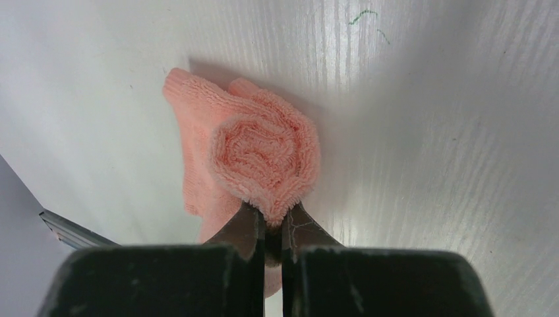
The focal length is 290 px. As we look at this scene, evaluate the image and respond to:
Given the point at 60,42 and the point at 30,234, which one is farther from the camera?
the point at 30,234

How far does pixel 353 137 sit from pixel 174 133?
5.26 inches

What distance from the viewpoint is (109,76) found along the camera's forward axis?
0.210m

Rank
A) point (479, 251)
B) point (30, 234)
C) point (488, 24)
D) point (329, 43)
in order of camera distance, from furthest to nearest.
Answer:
1. point (30, 234)
2. point (479, 251)
3. point (329, 43)
4. point (488, 24)

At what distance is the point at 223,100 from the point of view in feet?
0.479

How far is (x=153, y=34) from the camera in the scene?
16.8 cm

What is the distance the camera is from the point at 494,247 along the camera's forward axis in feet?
0.455

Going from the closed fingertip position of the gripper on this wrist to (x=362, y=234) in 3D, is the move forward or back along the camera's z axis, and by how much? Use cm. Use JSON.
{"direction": "forward", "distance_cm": 2.7}

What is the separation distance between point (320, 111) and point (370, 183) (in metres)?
0.048

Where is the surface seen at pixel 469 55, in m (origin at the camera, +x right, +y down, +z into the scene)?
(0.069, -0.038, 0.102)

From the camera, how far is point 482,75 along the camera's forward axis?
0.339 feet

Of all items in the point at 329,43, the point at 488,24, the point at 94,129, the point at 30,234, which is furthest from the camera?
the point at 30,234

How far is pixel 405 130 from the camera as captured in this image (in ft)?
0.420

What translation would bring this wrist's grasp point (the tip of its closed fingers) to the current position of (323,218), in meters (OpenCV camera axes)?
(0.031, 0.022, 0.036)

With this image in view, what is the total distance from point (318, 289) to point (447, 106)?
11.1cm

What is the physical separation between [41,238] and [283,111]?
0.728m

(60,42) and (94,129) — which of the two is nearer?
(60,42)

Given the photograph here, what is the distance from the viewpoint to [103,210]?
0.382 m

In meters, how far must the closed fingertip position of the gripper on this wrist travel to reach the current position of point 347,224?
0.059

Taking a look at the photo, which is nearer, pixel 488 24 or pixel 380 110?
pixel 488 24

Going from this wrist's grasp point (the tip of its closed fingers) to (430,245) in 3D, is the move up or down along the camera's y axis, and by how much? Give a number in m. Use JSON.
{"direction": "down", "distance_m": 0.031}

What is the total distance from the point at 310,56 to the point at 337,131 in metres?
0.039

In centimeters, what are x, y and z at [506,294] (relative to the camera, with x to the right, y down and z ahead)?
(12.2, 7.2, 15.0)

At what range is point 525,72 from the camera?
0.318 ft

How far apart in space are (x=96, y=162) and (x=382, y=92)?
1.000 feet

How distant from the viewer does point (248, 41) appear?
141 millimetres

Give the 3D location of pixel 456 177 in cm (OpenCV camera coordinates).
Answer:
(8.1, 0.8, 12.9)
